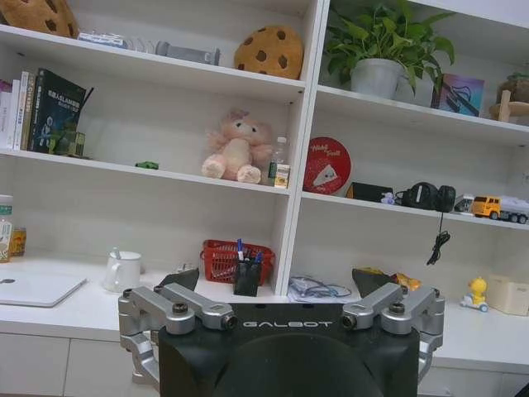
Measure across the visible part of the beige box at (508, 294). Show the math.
Real size ~ 12.3 cm
Endpoints: (506, 312), (510, 280)
Size in the image = sqrt((510 - 506)**2 + (312 - 280)**2) = 32 px
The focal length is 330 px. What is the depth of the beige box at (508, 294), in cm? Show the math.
Distance = focal length * real size / size in the image = 330 * 12.3 / 32 = 126.8 cm
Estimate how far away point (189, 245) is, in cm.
124.4
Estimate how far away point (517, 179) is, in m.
1.35
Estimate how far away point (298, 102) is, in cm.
110.2
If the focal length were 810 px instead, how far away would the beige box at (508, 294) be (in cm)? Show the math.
Distance = focal length * real size / size in the image = 810 * 12.3 / 32 = 311.3 cm
